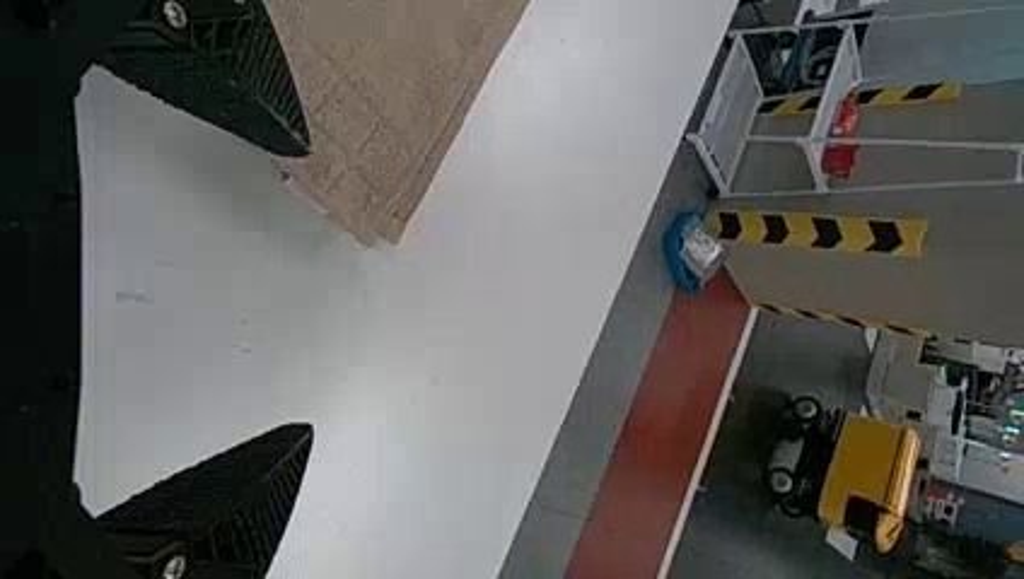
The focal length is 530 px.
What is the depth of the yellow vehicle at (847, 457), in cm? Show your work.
Real span ~ 72.3 cm
Opposite edges: (827, 524), (860, 416)
Apparent span = sqrt((860 - 827)**2 + (524 - 416)**2) = 113 px
Depth = focal length * real span / apparent span = 530 * 72.3 / 113 = 339.1 cm
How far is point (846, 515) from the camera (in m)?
3.161
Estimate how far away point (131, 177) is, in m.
0.216
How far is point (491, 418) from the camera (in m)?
0.387
